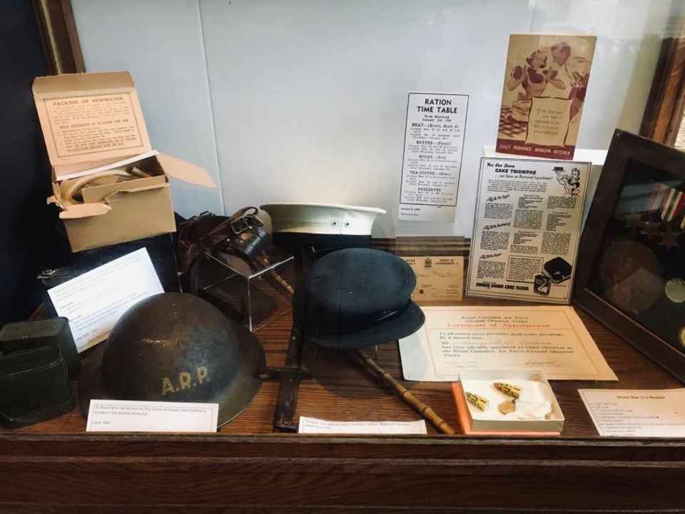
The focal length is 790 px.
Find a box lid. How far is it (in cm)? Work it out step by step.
Pixel: (90, 120)
Edge pixels: (36, 107), (147, 133)
Size in the image = √((147 - 36)² + (133 - 107)²) = 114 px
Real size ≈ 21.0 cm
Distance = focal length × real size / size in the image = 790 × 21.0 / 114 = 145.5 cm
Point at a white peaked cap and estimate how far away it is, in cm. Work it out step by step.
Pixel: (321, 218)
Edge pixels: (260, 207), (384, 213)
Size in the image = √((384 - 260)² + (213 - 207)²) = 124 px
Real size ≈ 24.2 cm
Distance = focal length × real size / size in the image = 790 × 24.2 / 124 = 154.2 cm
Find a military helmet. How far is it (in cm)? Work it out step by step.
Pixel: (175, 357)
Edge pixels: (85, 361), (263, 357)
Size in the image = √((263 - 85)² + (361 - 357)²) = 178 px
Real size ≈ 29.4 cm
Distance = focal length × real size / size in the image = 790 × 29.4 / 178 = 130.5 cm
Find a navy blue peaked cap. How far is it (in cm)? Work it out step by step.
Pixel: (360, 299)
Edge pixels: (307, 300), (410, 298)
Size in the image = √((410 - 307)² + (300 - 298)²) = 103 px
Real size ≈ 18.2 cm
Distance = focal length × real size / size in the image = 790 × 18.2 / 103 = 139.6 cm
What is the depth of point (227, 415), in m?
1.305
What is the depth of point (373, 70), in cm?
154.3
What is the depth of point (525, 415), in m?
1.274
